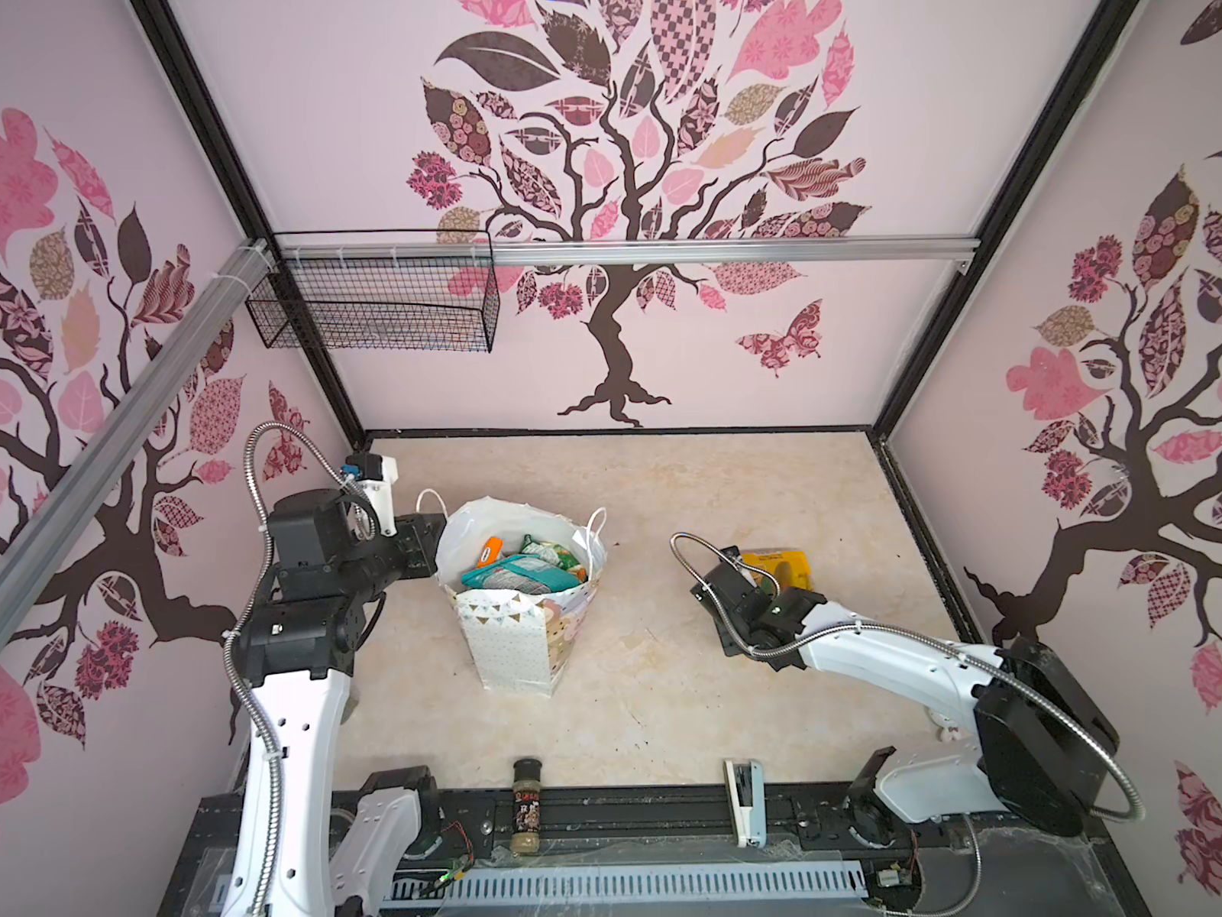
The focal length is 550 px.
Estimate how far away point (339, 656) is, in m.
0.47
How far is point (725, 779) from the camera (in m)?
0.77
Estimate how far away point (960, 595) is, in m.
1.04
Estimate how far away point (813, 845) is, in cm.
73.7
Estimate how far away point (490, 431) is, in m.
1.27
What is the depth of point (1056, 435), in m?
0.82
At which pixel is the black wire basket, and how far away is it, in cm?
(331, 303), 122.8 cm
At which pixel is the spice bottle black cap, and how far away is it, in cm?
(527, 796), 74.9 cm
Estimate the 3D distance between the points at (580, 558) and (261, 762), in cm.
52.6
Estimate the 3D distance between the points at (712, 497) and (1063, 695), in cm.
69.9
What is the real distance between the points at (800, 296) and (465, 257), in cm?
61.6
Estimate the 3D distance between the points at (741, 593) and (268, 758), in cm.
50.4
